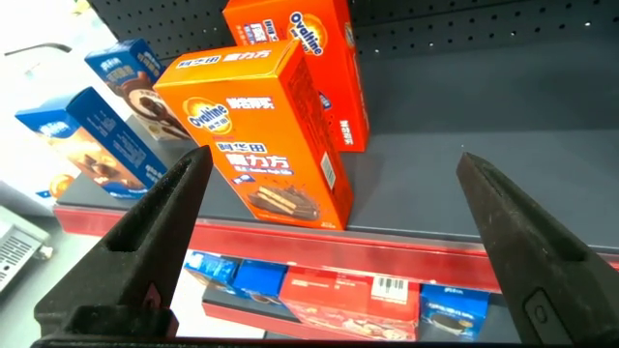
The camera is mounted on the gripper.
Input: Checking: how far is pixel 545,333 from my camera right now?
Output: 7.9 cm
Input: How far does the camera sit from pixel 210,139?
Output: 25.3 cm
Input: Estimate the camera's range to pixel 569,326.
Output: 7.2 cm
Input: Compute the norm of the vector from pixel 545,333 to pixel 612,121.
Output: 33.6 cm
